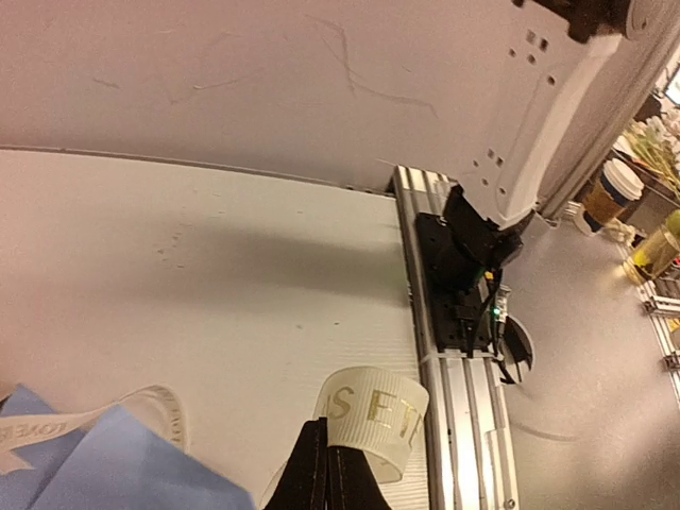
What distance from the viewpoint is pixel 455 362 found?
1.201 feet

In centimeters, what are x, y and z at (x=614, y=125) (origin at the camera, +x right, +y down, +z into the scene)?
(44.1, -19.0, 42.0)

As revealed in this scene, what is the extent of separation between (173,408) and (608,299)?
0.655 m

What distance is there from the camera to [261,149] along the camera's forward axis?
501 millimetres

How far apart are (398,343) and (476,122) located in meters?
0.328

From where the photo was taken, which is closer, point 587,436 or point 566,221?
point 587,436

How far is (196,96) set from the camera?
43.4cm

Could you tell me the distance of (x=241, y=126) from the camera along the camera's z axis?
0.473 metres

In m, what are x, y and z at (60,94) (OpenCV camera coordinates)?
(-0.405, -0.231, 0.402)

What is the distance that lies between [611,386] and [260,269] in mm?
510

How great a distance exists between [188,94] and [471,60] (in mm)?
374

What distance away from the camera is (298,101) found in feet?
1.472

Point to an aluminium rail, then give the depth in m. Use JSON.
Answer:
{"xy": [468, 426], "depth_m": 0.322}

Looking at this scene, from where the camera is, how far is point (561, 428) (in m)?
0.332

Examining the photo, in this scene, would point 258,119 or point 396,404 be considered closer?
point 396,404

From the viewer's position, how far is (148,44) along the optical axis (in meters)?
0.369

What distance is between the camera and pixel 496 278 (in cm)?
38.2

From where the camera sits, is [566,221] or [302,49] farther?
[566,221]
